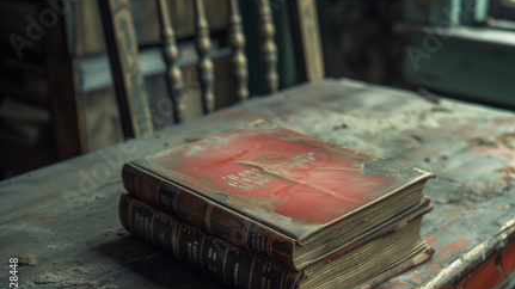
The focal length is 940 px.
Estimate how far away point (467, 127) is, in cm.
118.9
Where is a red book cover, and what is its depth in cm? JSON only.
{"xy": [271, 183], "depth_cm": 81.1}
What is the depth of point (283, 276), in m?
0.736
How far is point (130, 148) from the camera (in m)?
1.102
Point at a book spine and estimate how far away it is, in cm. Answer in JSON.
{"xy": [214, 254], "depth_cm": 78.3}
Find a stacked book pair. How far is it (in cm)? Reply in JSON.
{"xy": [280, 214], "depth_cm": 75.3}
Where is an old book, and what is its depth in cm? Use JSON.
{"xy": [280, 278], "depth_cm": 73.8}
